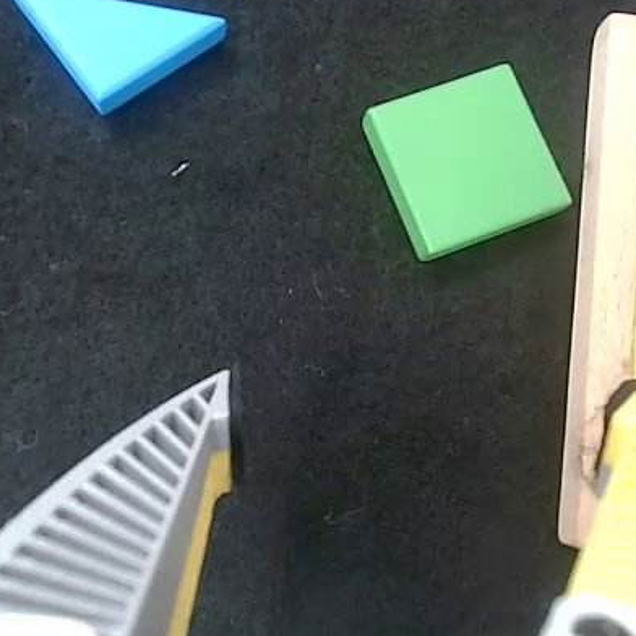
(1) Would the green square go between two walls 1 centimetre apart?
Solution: No
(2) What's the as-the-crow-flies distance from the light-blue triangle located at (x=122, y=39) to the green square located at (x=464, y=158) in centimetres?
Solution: Around 7.8 centimetres
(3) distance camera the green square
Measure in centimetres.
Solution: Around 15.9 centimetres
